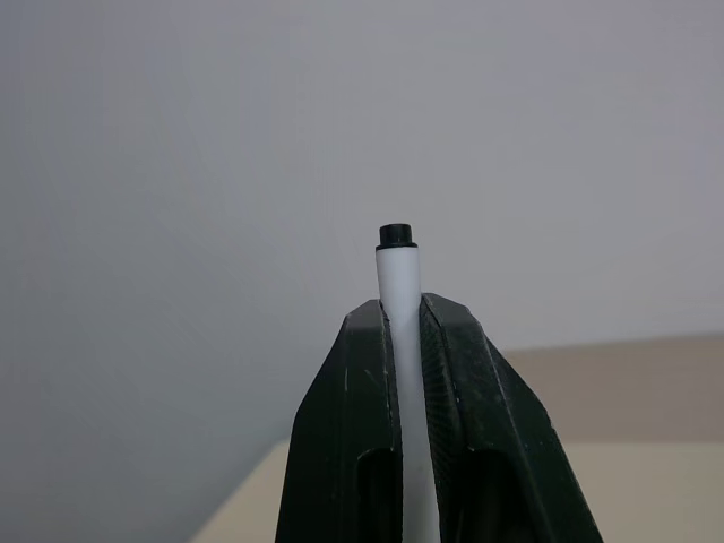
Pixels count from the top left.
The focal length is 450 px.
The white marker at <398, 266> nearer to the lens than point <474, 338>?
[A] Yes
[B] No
[B] No
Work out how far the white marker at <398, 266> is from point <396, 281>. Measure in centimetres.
0.3 centimetres.
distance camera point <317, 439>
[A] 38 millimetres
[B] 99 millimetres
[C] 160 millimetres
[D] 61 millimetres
[D] 61 millimetres
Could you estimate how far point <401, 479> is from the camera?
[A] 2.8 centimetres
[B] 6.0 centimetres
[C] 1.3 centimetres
[B] 6.0 centimetres
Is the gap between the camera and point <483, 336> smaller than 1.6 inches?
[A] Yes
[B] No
[B] No
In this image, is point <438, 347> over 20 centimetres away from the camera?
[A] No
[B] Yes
[A] No
